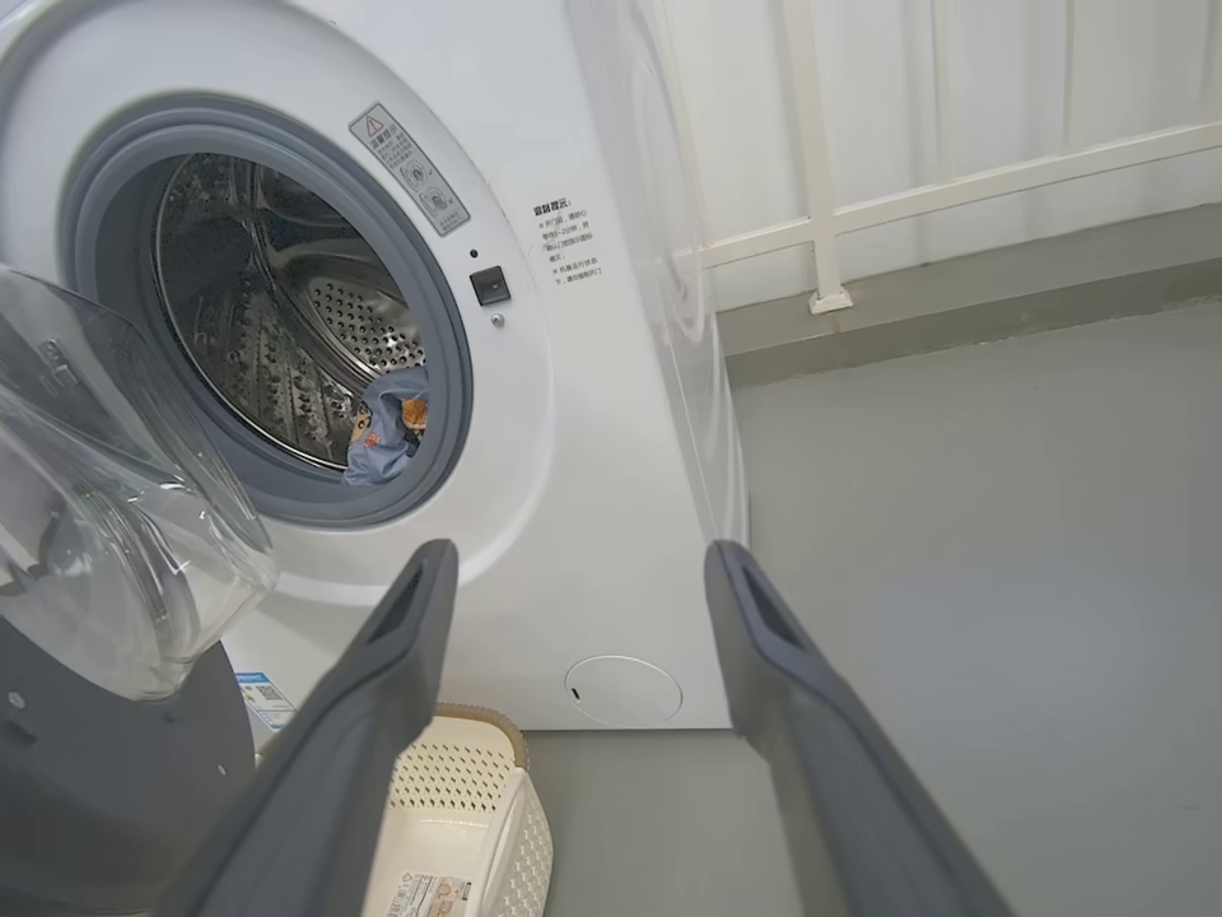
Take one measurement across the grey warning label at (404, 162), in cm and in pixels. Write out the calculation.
Physical size ≈ 7.9 cm
Edge pixels: (362, 113), (459, 226)
Apparent size = √((459 - 362)² + (226 - 113)²) = 149 px
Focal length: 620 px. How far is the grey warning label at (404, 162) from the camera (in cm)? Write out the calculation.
Distance = focal length · physical size / apparent size = 620 · 7.9 / 149 = 32.9 cm
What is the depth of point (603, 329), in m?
0.362
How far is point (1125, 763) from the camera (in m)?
0.406
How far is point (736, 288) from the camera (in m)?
1.046
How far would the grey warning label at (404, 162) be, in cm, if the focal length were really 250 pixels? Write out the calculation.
Distance = focal length · physical size / apparent size = 250 · 7.9 / 149 = 13.3 cm
